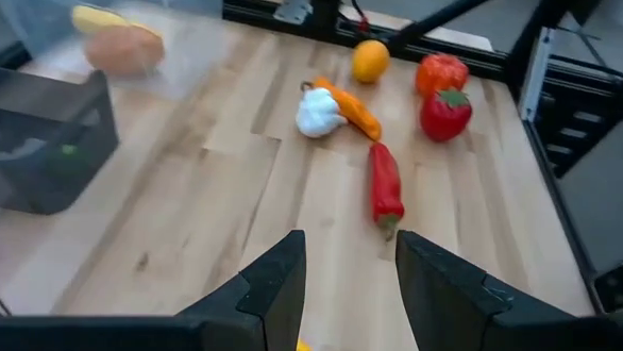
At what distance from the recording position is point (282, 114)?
0.478 m

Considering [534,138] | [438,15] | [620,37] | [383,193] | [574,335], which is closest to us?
[574,335]

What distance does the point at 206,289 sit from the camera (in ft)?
0.995

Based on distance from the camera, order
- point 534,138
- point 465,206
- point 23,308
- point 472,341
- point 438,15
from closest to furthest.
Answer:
point 472,341
point 23,308
point 465,206
point 534,138
point 438,15

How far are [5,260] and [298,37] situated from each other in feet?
1.701

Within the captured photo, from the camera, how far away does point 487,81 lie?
62.5cm

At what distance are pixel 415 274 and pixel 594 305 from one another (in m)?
0.376

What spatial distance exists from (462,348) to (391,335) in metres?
0.259

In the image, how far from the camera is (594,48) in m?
3.050

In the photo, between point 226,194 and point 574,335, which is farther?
point 226,194

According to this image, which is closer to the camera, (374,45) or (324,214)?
(324,214)

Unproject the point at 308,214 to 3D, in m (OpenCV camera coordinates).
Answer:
(-0.003, 0.042, 0.372)

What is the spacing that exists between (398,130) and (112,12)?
375mm

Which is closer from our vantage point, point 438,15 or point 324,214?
point 324,214

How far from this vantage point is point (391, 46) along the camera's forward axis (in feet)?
2.041

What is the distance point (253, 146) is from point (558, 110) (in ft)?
1.928

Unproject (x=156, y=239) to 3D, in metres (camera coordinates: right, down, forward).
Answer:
(-0.147, 0.061, 0.328)

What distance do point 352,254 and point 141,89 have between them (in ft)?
1.154

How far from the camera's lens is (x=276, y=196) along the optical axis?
38.3 cm

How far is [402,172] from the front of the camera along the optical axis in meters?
0.435

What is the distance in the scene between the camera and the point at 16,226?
0.319 m

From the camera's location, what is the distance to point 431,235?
37.5 centimetres

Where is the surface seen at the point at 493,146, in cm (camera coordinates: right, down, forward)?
(26.8, -4.3, 49.7)
